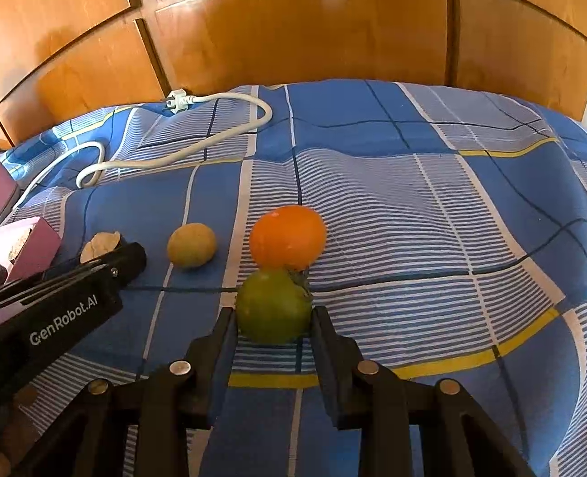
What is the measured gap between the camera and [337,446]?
3.37 inches

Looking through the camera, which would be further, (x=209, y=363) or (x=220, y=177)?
(x=220, y=177)

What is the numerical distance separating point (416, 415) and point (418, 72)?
382 mm

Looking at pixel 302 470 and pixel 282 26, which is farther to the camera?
pixel 282 26

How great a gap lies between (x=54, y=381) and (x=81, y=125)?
0.37 metres

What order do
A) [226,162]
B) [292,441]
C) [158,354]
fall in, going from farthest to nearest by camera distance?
[226,162] > [158,354] > [292,441]

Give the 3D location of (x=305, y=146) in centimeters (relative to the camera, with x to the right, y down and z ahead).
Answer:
(1.0, -7.1, 20.7)

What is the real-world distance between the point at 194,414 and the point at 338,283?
0.303 ft

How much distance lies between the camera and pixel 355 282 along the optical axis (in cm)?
13.5

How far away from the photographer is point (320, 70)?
0.30m

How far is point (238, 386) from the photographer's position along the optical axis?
0.11 meters

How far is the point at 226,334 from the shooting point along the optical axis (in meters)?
0.10

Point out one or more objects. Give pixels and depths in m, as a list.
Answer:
- green fruit [273, 306]: 0.106 m

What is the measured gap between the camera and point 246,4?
233 millimetres

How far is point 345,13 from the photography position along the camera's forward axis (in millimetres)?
244

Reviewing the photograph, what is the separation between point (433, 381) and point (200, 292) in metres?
0.12

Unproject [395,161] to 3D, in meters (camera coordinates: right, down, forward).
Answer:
(0.076, -0.057, 0.191)

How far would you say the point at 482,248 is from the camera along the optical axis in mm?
136
